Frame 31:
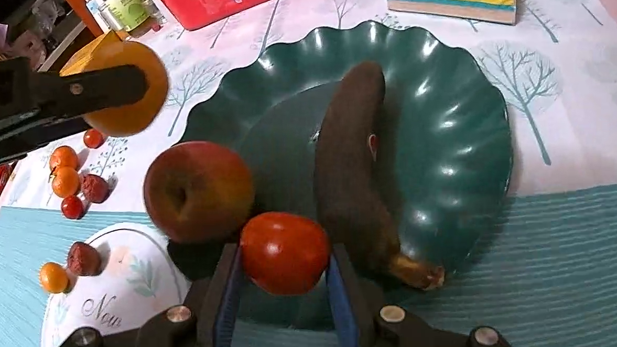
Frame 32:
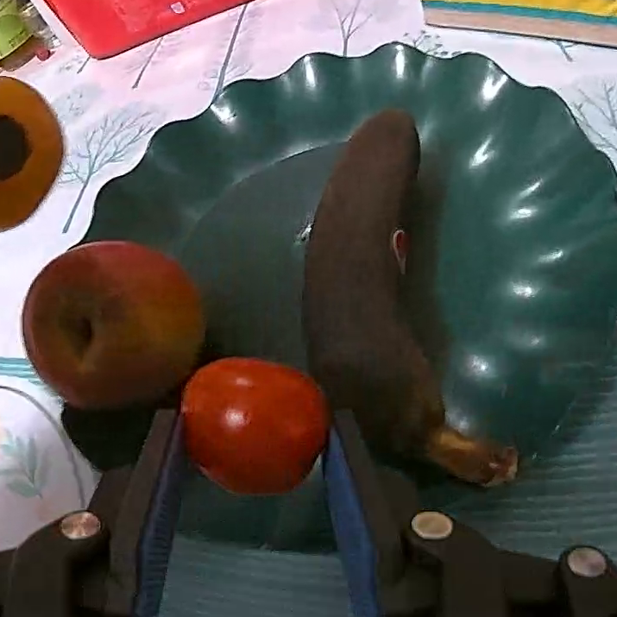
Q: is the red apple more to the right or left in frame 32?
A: Left
